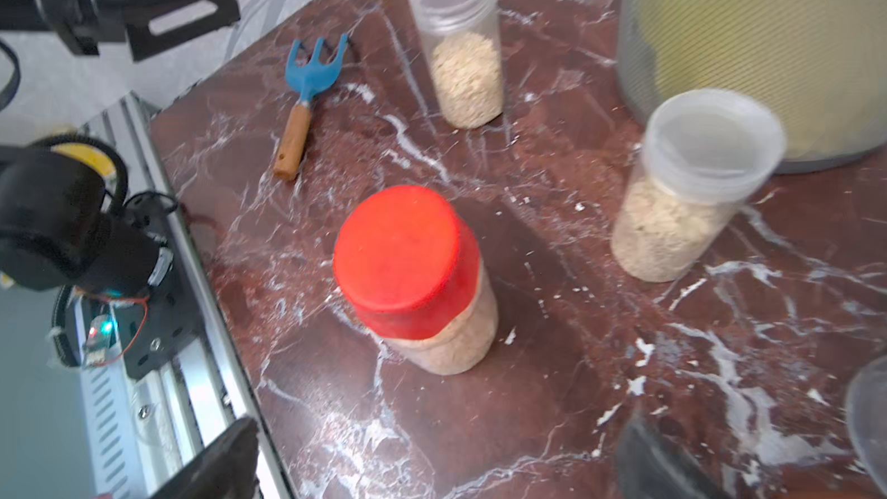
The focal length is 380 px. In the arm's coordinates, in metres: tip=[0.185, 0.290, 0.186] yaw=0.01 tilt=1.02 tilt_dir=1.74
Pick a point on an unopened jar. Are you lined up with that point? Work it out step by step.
Unopened jar: pixel (412, 278)
Where the gripper would land if lowered vertically: (505, 451)
Gap right in the image ≈ -0.024 m
Gap up in the image ≈ 0.060 m
Image right, in the arm's axes = (cos(yaw), sin(yaw)) = (cos(0.01), sin(0.01)) = (1.000, 0.010)
Image up, in the arm's axes = (-sin(yaw), cos(yaw)) = (-0.010, 1.000)
Move = gap right × image right + gap up × image up = -0.024 × (1.000, 0.010) + 0.060 × (-0.010, 1.000) = (-0.025, 0.060) m
Target = tip + move = (0.185, 0.290) + (-0.025, 0.060) = (0.160, 0.350) m
Distance to move = √((-0.025)² + 0.060²) = 0.065 m
Lined up (within 0.02 m)? 0.065 ≥ 0.02, so no
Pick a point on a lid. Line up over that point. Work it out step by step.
Lid: pixel (715, 136)
Where the gripper would land if lowered vertically: (505, 451)
Gap right in the image ≈ 0.120 m
Gap up in the image ≈ 0.122 m
Image right, in the arm's axes = (cos(yaw), sin(yaw)) = (cos(0.01), sin(0.01)) = (1.000, 0.010)
Image up, in the arm's axes = (-sin(yaw), cos(yaw)) = (-0.010, 1.000)
Move = gap right × image right + gap up × image up = 0.120 × (1.000, 0.010) + 0.122 × (-0.010, 1.000) = (0.119, 0.123) m
Target = tip + move = (0.185, 0.290) + (0.119, 0.123) = (0.304, 0.413) m
Distance to move = √(0.119² + 0.123²) = 0.171 m
Lined up before the move (within 0.02 m)? 0.171 ≥ 0.02, so no
